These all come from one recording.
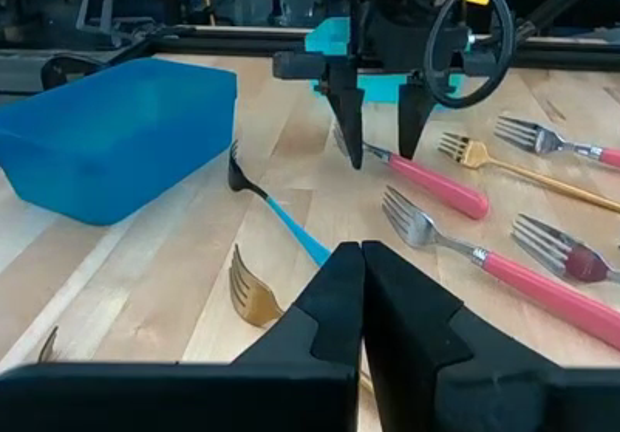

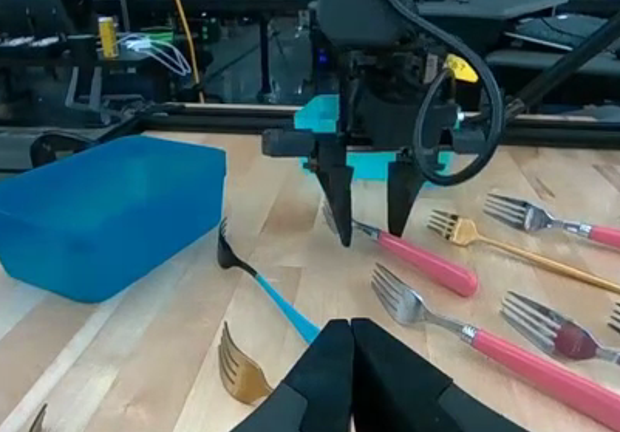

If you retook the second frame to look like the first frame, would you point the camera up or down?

Down.

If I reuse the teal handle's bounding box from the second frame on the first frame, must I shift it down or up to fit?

Up.

